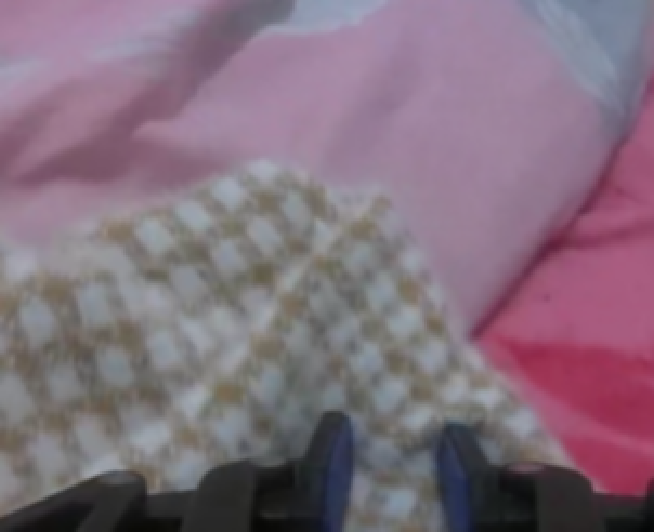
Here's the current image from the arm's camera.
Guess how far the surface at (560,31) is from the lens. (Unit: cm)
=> Close to 26.2 cm.
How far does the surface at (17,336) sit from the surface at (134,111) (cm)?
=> They're about 7.8 cm apart.
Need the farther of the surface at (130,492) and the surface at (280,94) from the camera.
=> The surface at (280,94) is further away.
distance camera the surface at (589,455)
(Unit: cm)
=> The depth is 16.2 cm.
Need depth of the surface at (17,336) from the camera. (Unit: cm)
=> About 11.9 cm.
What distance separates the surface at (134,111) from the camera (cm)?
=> Depth: 17.5 cm.
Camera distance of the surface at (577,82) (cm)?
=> It's roughly 25.2 cm from the lens.
